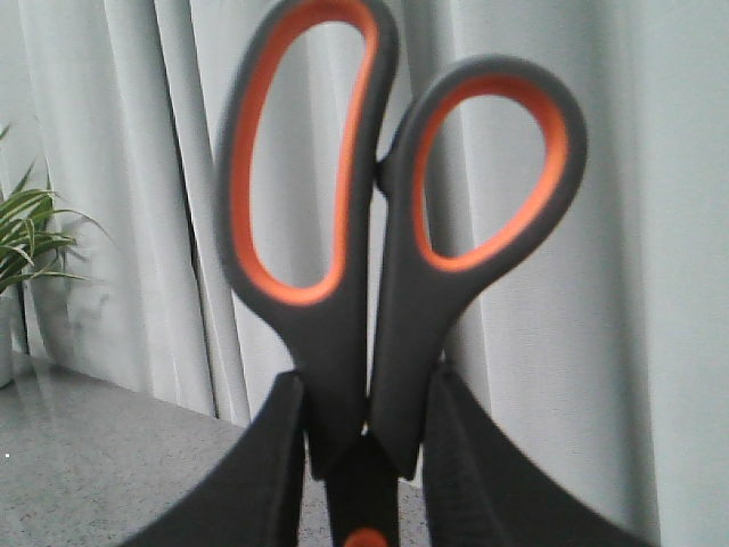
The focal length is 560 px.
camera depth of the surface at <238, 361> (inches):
25.7
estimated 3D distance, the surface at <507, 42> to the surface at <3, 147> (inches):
35.1
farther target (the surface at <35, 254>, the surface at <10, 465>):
surface at <35, 254>
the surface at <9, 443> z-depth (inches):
26.0
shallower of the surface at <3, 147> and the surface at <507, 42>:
surface at <507, 42>
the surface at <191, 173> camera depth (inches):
24.9
